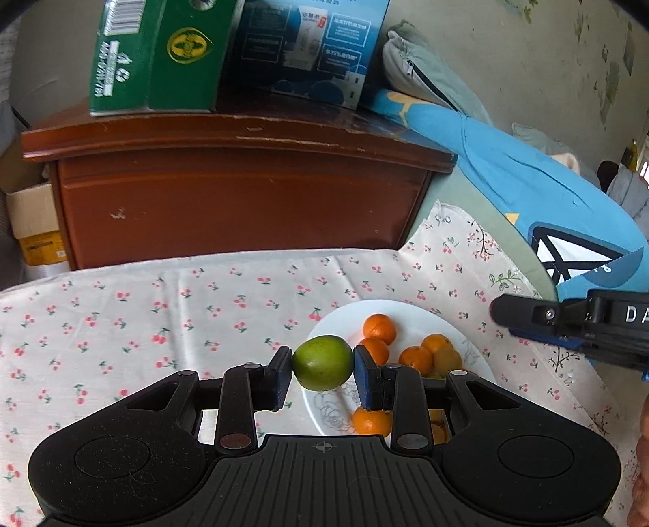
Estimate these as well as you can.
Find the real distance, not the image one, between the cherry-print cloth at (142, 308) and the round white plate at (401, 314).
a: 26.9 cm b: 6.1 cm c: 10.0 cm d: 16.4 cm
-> a
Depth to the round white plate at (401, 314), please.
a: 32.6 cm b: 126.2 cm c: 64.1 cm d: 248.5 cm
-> a
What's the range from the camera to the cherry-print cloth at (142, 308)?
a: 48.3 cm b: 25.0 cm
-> b
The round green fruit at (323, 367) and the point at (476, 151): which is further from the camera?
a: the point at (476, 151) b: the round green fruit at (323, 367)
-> a
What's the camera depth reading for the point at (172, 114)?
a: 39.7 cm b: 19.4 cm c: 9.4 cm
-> b
